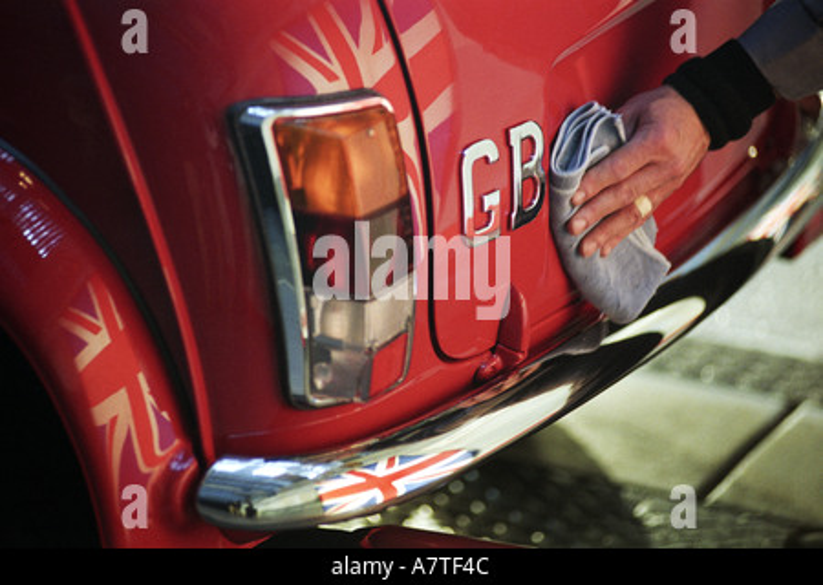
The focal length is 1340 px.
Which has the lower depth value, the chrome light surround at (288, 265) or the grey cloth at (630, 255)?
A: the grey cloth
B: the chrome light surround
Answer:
B
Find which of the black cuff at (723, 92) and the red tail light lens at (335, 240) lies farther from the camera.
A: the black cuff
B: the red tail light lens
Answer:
A
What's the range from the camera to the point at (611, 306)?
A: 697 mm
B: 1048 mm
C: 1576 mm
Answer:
B
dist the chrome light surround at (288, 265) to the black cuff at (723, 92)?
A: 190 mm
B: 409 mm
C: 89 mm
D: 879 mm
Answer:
B
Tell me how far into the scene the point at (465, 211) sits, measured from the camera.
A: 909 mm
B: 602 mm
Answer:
A
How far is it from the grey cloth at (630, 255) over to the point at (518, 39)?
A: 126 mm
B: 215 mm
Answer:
B
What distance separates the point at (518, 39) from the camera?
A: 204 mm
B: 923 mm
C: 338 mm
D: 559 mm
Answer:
B
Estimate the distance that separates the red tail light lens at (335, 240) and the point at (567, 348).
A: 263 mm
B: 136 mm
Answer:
A
